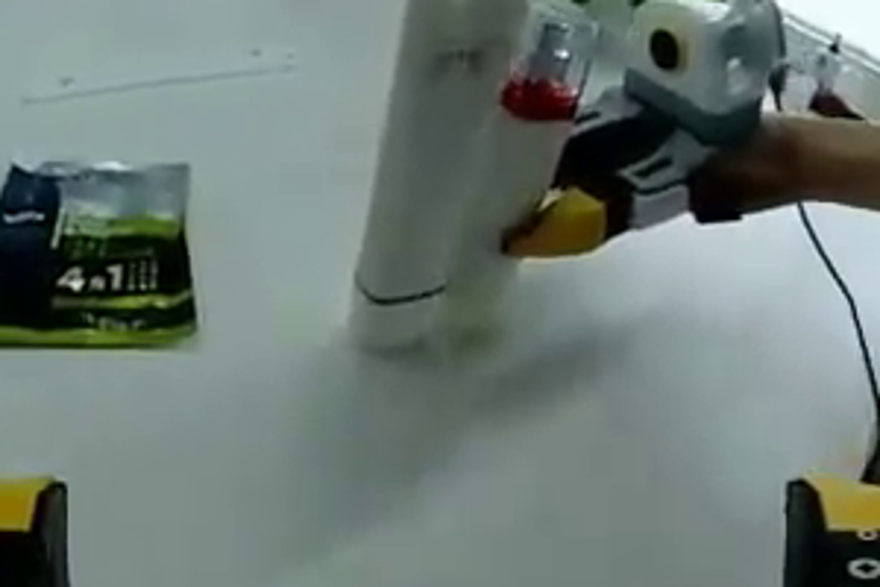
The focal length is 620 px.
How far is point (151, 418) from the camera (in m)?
0.22
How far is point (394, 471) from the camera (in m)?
0.23
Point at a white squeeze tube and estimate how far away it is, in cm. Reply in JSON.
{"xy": [462, 24], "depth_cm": 21.2}
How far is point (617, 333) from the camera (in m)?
0.34
